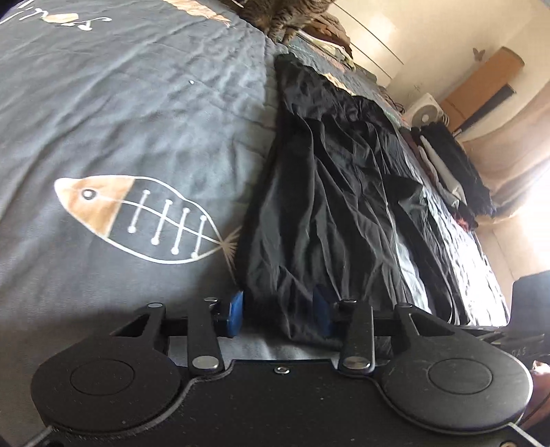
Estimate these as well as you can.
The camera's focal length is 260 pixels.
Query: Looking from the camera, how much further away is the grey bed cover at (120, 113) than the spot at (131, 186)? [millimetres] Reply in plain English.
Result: Roughly 22 millimeters farther from the camera.
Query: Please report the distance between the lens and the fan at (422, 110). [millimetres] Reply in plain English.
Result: Roughly 1554 millimeters from the viewpoint.
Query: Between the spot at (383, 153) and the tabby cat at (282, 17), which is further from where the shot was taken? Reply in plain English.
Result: The tabby cat at (282, 17), it's more distant.
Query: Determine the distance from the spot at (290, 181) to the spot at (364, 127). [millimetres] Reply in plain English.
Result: Best guess: 322 millimeters.
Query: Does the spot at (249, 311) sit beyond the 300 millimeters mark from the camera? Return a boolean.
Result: False
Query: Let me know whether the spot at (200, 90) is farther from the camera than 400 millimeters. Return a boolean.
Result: False
